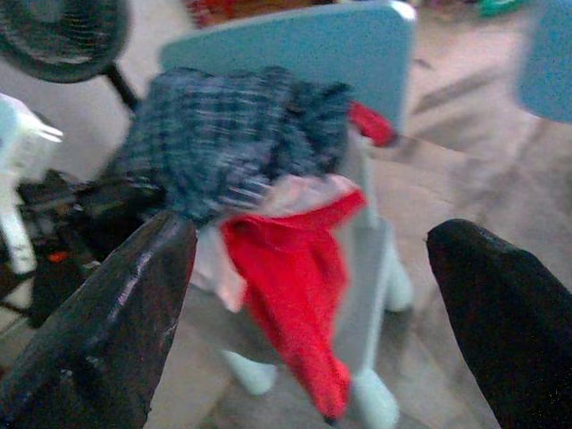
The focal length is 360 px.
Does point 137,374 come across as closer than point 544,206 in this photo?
Yes

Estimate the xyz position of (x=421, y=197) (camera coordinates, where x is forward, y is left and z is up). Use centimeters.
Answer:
(101.9, -38.3, 3.8)

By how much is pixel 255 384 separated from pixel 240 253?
60.5 cm

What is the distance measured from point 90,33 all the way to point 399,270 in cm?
77.8

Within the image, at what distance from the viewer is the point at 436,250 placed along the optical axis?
0.097 m

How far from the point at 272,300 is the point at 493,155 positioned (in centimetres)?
99.3

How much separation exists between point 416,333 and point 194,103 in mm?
687

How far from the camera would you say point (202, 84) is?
0.378 metres

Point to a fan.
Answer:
(62, 37)

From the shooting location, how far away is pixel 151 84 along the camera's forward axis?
0.408m

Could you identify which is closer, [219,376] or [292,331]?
[292,331]

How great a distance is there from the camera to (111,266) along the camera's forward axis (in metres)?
0.069

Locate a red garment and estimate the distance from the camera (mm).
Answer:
(300,281), 305 mm

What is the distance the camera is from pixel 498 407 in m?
0.073

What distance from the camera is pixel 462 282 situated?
85 mm

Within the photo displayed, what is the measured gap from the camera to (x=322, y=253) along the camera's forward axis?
12.18 inches

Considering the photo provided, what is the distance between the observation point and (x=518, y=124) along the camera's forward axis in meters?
1.090

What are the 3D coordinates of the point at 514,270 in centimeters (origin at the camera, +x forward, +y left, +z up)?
(7.0, -4.5, -1.2)

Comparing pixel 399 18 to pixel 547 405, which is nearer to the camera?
pixel 547 405
